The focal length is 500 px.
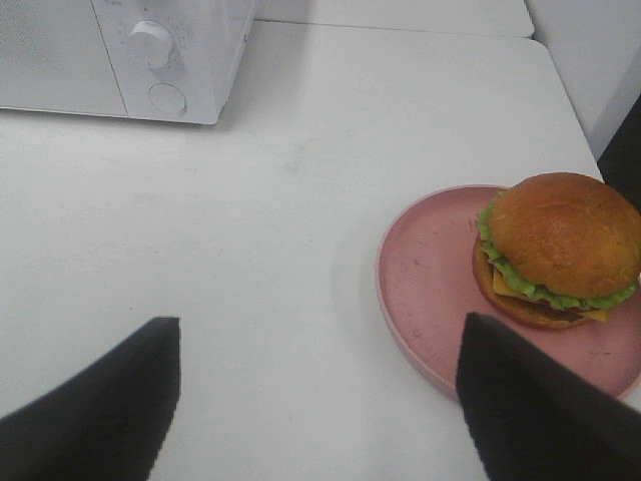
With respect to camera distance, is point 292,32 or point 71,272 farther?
point 292,32

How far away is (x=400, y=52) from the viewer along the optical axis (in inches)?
25.02

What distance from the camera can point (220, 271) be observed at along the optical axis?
42.0cm

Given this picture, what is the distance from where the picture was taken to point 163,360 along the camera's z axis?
0.344 ft

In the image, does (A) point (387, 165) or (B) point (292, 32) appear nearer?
(A) point (387, 165)

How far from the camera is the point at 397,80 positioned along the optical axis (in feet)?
1.964

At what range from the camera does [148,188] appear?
475mm

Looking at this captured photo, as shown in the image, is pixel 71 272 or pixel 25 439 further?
pixel 71 272

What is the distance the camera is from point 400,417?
13.71 inches

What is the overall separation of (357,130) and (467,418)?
1.464 feet

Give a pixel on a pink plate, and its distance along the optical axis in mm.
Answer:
(431,272), 418 mm

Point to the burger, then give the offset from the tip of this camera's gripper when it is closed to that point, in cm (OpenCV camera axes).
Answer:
(556,252), offset (15.6, -1.1, 21.6)

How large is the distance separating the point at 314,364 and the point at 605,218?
223 millimetres

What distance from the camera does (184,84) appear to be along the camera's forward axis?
0.475 m

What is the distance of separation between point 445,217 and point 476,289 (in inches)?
2.81

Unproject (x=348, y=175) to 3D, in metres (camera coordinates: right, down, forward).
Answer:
(0.027, -0.045, 0.495)

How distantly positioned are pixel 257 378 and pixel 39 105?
36.5 cm

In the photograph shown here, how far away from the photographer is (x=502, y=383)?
0.097m

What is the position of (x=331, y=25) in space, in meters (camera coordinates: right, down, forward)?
(0.013, -0.262, 0.672)
